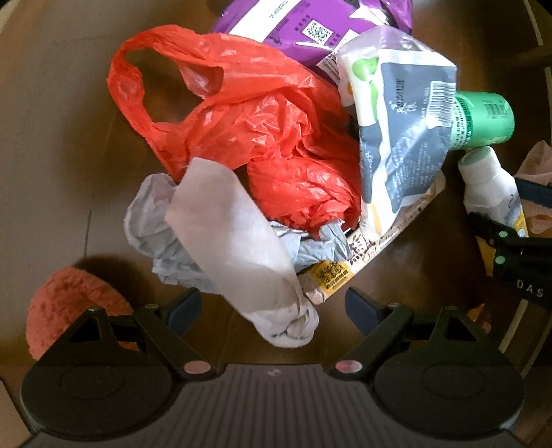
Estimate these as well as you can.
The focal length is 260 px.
### What's the range from the camera to the spot at pixel (447,221), in meters? Number only.
0.181

### Checking: how far is the spot at pixel (408,228) from my camera right now, in meters? Number only.
0.178

### Looking at this photo, what's the depth of the spot at pixel (158,296), in meters? Number only.
0.188

### quick check: the spot at pixel (101,159) or the spot at pixel (368,314) closer to cam?
spot at pixel (368,314)

### For this image, determine the depth of the spot at pixel (86,57). (in meters) Number only.
0.154

### I'd like the distance from the camera to the spot at pixel (415,283). (in meters) Number only.
0.186

